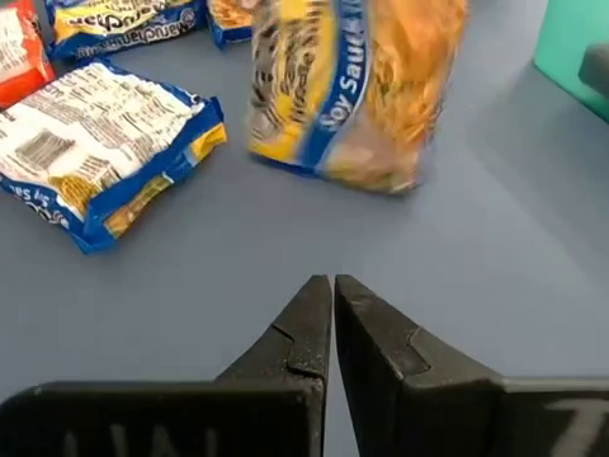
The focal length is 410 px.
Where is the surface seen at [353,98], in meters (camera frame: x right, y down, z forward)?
(0.024, -0.063, 0.199)

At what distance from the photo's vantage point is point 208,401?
3.4 cm

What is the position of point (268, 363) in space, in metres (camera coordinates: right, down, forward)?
(-0.005, 0.020, 0.063)

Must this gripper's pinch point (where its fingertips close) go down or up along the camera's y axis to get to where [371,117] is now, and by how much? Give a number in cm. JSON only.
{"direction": "up", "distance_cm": 7.2}

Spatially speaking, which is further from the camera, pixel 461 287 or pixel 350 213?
pixel 350 213

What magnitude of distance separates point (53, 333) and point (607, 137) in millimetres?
321

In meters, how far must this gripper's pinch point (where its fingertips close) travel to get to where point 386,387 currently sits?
0.043

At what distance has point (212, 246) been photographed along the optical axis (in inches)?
8.23

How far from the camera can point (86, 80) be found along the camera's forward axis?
0.250 metres

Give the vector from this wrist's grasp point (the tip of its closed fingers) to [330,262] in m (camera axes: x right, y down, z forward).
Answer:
(0.003, -0.002, 0.093)

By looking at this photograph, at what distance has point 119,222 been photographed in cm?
20.1

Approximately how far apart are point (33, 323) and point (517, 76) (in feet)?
1.078

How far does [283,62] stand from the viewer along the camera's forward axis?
203 mm

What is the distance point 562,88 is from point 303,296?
0.278m

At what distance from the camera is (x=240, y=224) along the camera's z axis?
0.713 feet

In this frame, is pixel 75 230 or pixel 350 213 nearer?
pixel 75 230

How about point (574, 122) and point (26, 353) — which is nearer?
point (26, 353)

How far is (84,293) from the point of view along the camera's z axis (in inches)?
7.65

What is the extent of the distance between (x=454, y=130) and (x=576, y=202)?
7.9 centimetres

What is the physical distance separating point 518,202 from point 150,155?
0.195m

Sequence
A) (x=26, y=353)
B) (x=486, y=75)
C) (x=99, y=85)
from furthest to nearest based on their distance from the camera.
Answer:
(x=486, y=75) → (x=99, y=85) → (x=26, y=353)

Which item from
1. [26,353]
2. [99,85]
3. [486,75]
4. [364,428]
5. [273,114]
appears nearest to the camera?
[364,428]

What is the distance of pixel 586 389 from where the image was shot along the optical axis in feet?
0.118

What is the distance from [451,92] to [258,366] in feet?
0.882

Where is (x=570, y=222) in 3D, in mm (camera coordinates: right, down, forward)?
(138, -3, 215)

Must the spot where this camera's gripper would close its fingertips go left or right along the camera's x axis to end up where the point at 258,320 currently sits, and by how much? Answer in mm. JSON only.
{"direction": "left", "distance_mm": 30}

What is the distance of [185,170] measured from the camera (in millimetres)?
228
